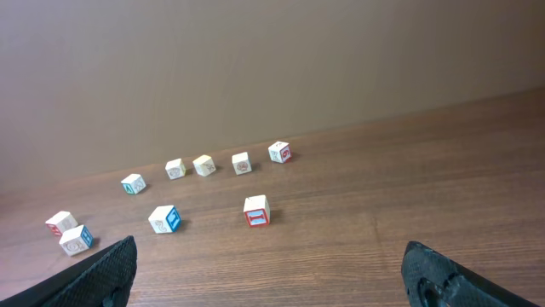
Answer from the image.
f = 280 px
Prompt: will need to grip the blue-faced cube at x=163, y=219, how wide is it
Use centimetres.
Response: 4.5 centimetres

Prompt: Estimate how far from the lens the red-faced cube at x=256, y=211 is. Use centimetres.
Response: 37.8 centimetres

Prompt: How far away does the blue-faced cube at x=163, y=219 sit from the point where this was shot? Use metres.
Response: 0.407 metres

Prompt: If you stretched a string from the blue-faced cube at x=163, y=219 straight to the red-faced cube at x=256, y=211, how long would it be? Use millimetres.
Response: 143 millimetres

